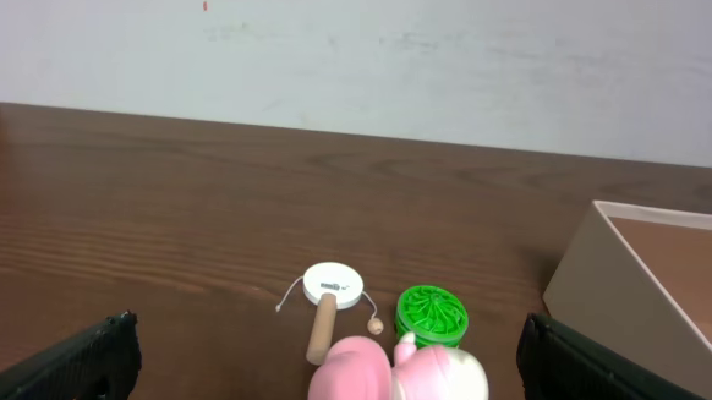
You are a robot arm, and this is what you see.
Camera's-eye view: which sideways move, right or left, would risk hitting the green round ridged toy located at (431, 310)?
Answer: right
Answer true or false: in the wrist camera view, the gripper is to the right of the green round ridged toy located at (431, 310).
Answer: false
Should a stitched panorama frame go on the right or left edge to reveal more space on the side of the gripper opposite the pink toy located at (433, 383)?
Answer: left
